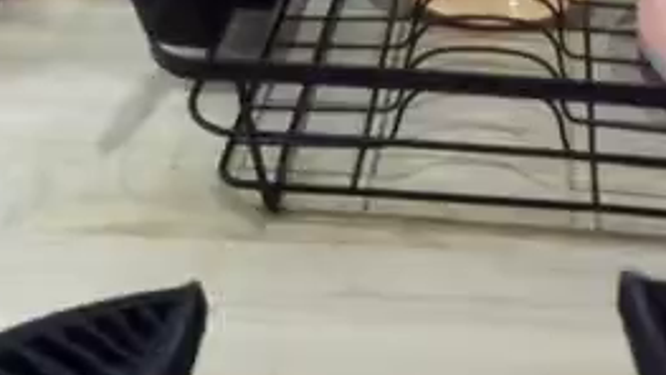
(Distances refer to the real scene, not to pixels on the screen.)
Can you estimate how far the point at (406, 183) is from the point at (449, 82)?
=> about 0.108 m
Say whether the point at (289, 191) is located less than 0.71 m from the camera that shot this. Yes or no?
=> yes
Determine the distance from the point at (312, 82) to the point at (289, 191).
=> about 0.097 m
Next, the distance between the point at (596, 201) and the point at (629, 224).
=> about 0.019 m
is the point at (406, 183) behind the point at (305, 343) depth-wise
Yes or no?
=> yes
